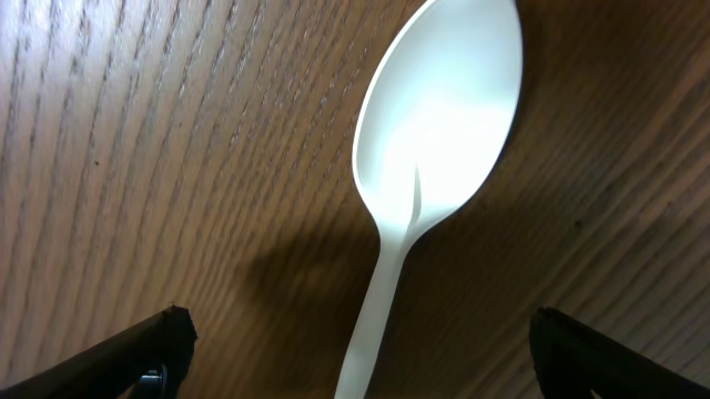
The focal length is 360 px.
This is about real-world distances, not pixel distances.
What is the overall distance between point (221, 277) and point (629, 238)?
0.137 m

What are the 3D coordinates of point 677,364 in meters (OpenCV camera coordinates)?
(0.135, 0.070, 0.152)

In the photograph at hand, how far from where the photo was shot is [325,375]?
0.138 m

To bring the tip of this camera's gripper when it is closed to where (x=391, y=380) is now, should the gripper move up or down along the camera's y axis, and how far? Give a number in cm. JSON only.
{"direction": "down", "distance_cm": 3.8}

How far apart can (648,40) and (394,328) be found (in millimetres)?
115

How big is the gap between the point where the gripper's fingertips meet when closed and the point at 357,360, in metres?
0.048

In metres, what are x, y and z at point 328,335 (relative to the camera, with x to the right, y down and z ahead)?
(-0.011, 0.049, 0.129)

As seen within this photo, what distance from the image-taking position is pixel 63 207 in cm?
10.1

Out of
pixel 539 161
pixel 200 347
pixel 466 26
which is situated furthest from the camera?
pixel 200 347

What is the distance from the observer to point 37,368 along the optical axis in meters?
0.126

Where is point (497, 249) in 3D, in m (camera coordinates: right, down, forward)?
(0.046, 0.016, 0.119)

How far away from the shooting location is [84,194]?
0.100 m

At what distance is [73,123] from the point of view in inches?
3.62

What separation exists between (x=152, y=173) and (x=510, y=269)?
0.116 metres

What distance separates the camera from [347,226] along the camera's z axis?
0.111m

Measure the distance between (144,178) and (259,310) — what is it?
2.18 inches

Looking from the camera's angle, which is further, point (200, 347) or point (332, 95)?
point (200, 347)

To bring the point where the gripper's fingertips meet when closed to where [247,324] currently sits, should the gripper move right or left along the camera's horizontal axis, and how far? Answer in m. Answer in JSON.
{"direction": "left", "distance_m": 0.037}

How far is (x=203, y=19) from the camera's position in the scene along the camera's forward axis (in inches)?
3.33

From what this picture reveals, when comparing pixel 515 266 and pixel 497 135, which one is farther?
pixel 515 266

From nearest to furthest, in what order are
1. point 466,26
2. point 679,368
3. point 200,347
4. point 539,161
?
1. point 466,26
2. point 539,161
3. point 200,347
4. point 679,368

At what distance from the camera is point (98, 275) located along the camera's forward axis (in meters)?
0.112

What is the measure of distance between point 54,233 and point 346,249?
0.283 feet

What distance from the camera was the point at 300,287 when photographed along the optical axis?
0.391 feet

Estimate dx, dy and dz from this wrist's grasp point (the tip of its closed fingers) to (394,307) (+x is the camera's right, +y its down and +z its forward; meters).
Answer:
(0.013, 0.004, 0.031)

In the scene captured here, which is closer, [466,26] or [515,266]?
[466,26]

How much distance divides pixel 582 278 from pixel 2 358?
0.204 m
